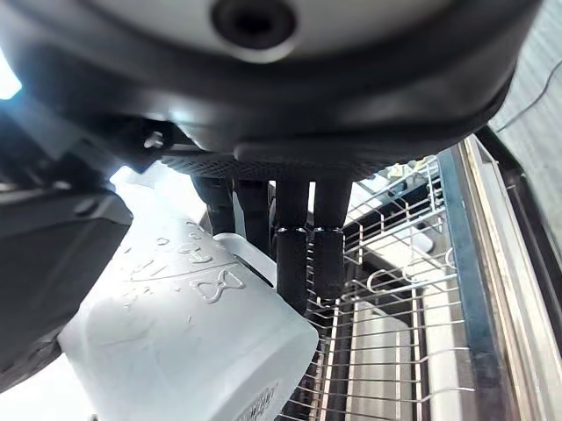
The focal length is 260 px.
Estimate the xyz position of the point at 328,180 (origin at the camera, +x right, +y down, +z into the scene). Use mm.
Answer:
(18, -14, 95)

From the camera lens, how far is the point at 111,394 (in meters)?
0.075

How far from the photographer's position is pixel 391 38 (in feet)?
0.139

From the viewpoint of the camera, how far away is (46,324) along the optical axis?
0.217 feet

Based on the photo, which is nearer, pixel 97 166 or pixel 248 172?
pixel 97 166

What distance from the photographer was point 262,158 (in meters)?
0.067

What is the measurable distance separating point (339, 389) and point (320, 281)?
1.488ft

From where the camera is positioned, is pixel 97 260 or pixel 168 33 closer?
pixel 168 33

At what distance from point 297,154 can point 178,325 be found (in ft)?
0.204

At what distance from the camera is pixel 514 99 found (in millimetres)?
959

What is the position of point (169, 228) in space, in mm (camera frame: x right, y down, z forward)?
(-47, 4, 114)

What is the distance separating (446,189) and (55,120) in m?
0.267

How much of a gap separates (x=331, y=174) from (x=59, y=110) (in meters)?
0.068

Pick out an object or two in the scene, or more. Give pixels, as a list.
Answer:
- wire rack (386, 333)
- cup (189, 333)

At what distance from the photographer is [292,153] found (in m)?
0.064

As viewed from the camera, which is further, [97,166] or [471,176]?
[471,176]

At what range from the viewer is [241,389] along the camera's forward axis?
76 millimetres

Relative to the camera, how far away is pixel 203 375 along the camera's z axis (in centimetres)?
7.5
